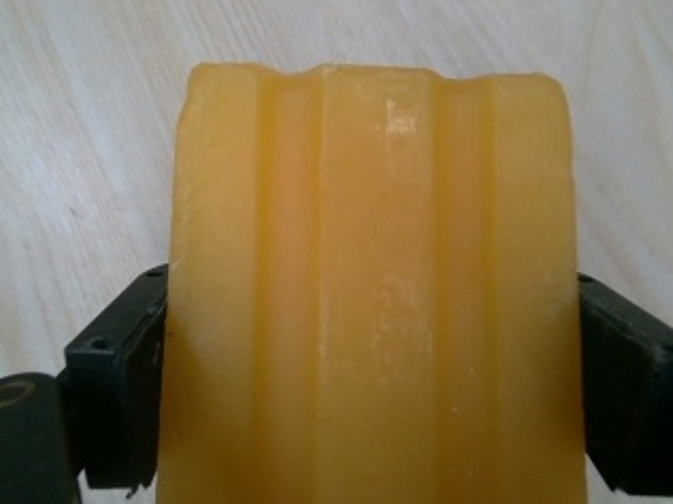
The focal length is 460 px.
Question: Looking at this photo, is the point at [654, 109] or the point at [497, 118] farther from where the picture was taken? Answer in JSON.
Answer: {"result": "point at [654, 109]"}

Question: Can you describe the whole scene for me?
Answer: A yellow-orange, slightly waxy-looking block with grooves running along its length fills the middle of the view. Black gripper parts sit on either side of it. Behind it is a pale surface with a wood-grain pattern.

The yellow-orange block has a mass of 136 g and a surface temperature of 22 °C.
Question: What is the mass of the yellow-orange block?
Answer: The yellow-orange block has a mass of 136 g.

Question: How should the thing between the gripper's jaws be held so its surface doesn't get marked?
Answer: Gently, with light even pressure.

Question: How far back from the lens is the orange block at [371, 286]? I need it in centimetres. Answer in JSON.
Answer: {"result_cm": 7.3}

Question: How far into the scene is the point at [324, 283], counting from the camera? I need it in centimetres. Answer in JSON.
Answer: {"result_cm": 7.3}

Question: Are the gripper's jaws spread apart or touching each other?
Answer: The jaws are spread apart, with the block between them.

